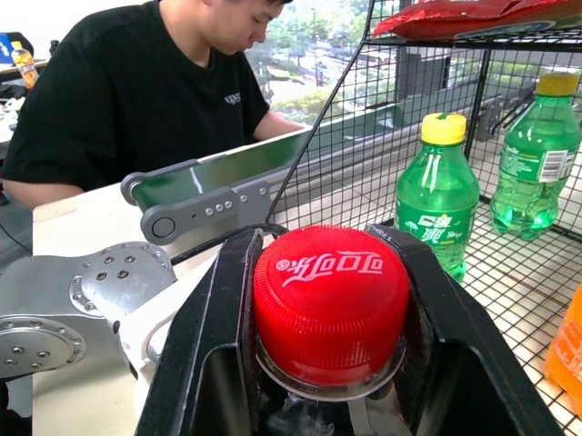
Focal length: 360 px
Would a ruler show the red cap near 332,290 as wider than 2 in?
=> no
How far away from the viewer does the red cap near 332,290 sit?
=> about 6.4 cm
